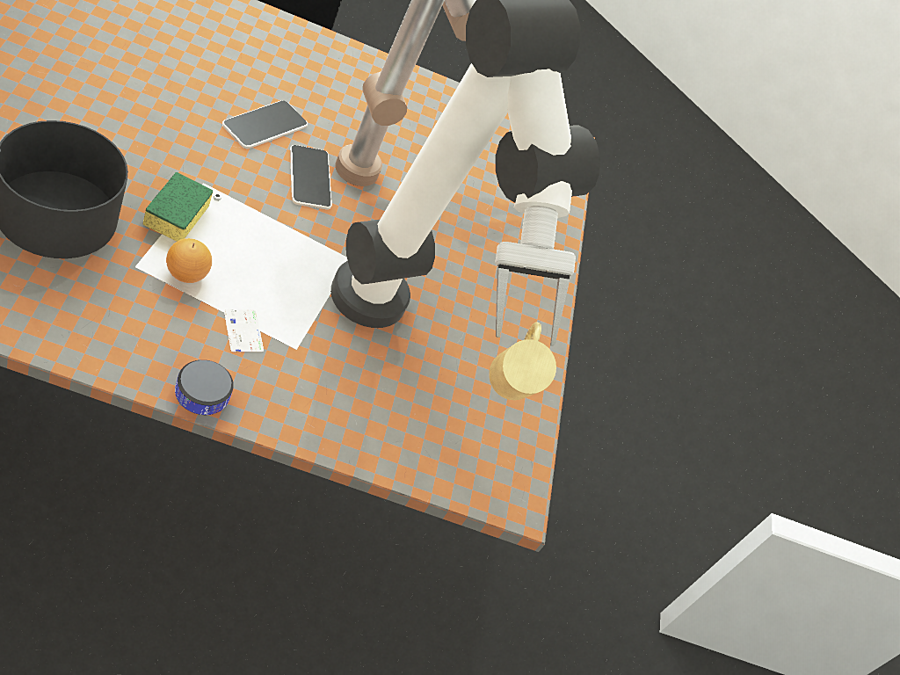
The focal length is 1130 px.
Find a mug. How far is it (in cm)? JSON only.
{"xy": [523, 367], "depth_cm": 154.5}
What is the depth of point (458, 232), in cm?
217.8
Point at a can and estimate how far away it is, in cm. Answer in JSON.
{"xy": [204, 387], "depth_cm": 171.9}
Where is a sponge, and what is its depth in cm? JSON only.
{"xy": [177, 206], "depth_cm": 191.6}
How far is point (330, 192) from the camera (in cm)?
211.1
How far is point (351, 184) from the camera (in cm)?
215.8
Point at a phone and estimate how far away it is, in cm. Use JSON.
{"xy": [264, 124], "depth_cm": 216.5}
